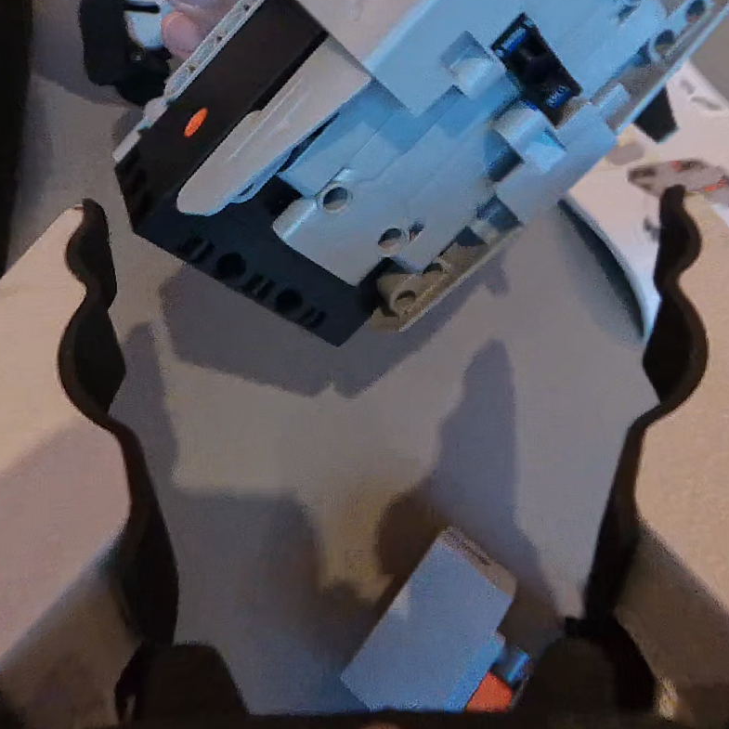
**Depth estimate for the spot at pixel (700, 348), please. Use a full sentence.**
The z-distance from the camera to the spot at pixel (700, 348) is 92 mm.

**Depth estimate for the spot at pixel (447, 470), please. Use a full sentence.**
The z-distance from the camera to the spot at pixel (447, 470) is 233 mm.

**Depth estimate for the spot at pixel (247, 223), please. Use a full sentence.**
The z-distance from the camera to the spot at pixel (247, 223) is 140 mm.

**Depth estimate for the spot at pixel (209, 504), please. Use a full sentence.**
The z-distance from the camera to the spot at pixel (209, 504) is 215 mm.

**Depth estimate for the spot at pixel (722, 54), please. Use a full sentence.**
The z-distance from the camera to the spot at pixel (722, 54) is 380 mm.

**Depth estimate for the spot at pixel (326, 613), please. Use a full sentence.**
The z-distance from the camera to the spot at pixel (326, 613) is 207 mm.

